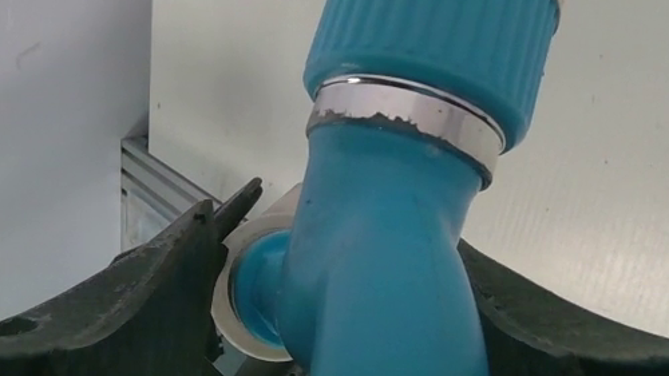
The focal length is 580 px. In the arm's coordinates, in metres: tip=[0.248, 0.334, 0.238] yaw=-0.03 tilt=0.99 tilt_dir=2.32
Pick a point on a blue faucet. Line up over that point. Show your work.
Blue faucet: at (347, 296)
Going straight down, the gripper lands at: (632, 103)
Error right in the image: about 0.050 m (measured in the arm's xy plane; from this camera angle, the point appears left of the landing spot)
Error up in the image: about 0.010 m (measured in the arm's xy plane; from this camera angle, the point appears below the landing spot)
Image right, in the arm's axes = (cos(yaw), sin(yaw)) = (cos(-0.03), sin(-0.03)) = (1.000, -0.030)
Image up, in the arm's axes = (-sin(yaw), cos(yaw)) = (0.030, 1.000)
Move = error right * image right + error up * image up = 0.050 * (1.000, -0.030) + 0.010 * (0.030, 1.000) = (0.050, 0.009) m
New position = tip + move = (0.248, 0.334) + (0.050, 0.009) = (0.298, 0.343) m
Length of the move = sqrt(0.050^2 + 0.009^2) = 0.051 m
Lined up to begin with (within 0.02 m)? 0.051 >= 0.02, so no
